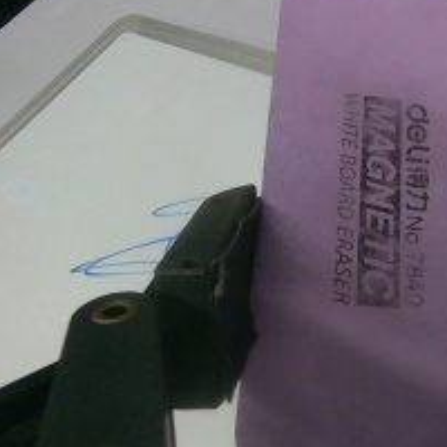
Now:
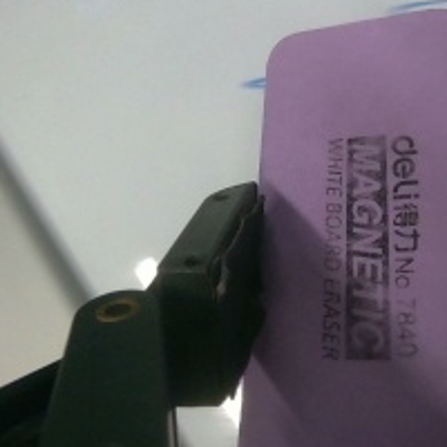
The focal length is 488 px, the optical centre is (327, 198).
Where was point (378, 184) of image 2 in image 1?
moved
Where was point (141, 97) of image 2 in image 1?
[8, 289]
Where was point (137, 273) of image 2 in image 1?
hidden
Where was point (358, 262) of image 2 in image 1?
moved
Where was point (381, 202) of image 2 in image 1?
moved
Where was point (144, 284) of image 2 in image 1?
hidden
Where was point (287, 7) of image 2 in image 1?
[96, 218]
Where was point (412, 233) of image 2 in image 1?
moved
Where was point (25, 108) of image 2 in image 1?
out of view
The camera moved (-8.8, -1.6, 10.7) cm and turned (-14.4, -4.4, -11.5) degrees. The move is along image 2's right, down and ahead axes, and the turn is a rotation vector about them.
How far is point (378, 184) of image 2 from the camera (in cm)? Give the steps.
Match in image 1: it moved, so can't triangulate
Depth by eye ≈ 8.9 cm
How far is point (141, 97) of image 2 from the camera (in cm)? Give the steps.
Match in image 1: (8, 289)
Lens distortion: small
With the camera's turn undone = (8, 289) rotated by (14.4, 4.4, 11.5) degrees = (60, 106)
Parallax in x = 60 - 141 = -81 px
Pixels from centre = 60 - 327 = -267 px
Depth = (focal length * move right - pixels from centre * move ahead) / parallax = (488 * (-8.8) - (-267) * 10.7) / (-81) = (-4294.4 - (-2856.9)) / (-81) = -1437.5 / (-81) = 17.7 cm
